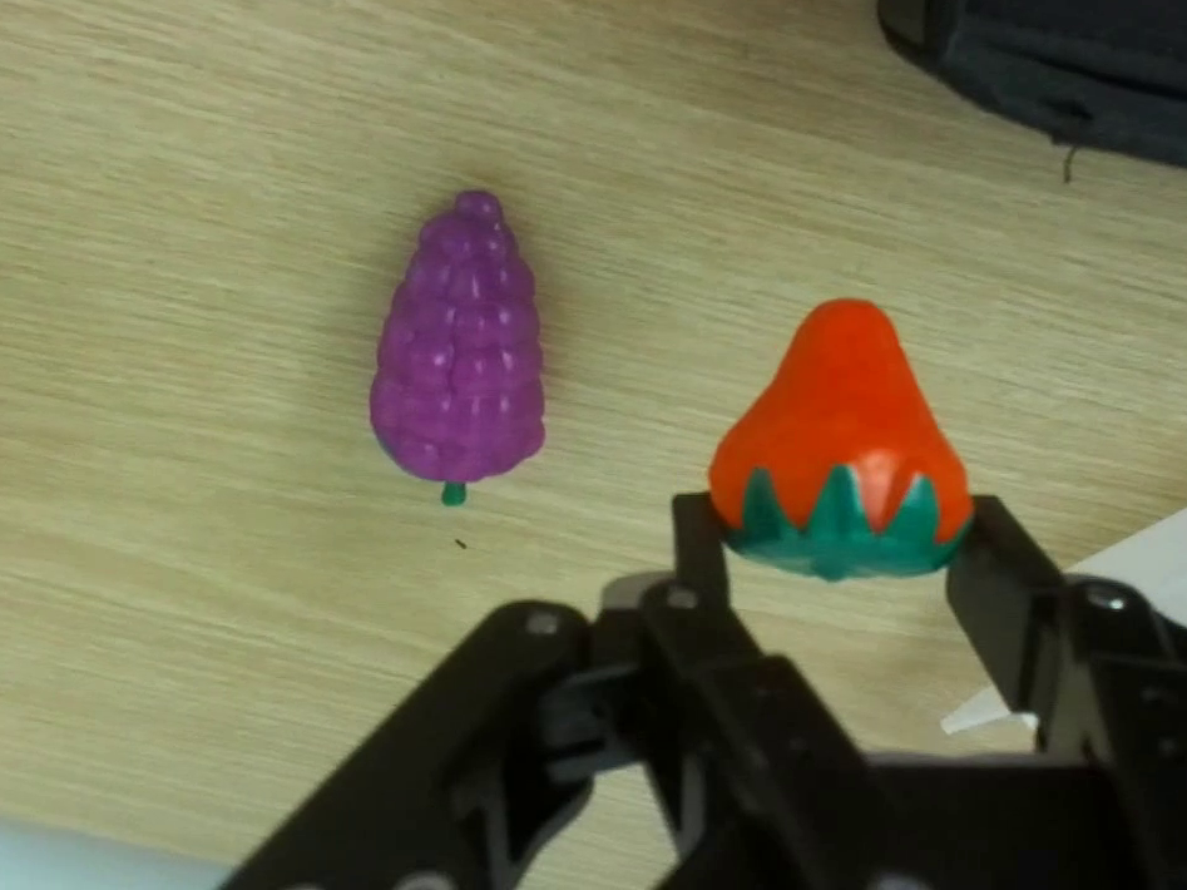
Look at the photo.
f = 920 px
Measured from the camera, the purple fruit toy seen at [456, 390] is 233 millimetres away.
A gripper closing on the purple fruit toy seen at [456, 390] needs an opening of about 41 millimetres.
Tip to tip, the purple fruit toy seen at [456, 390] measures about 88 millimetres.
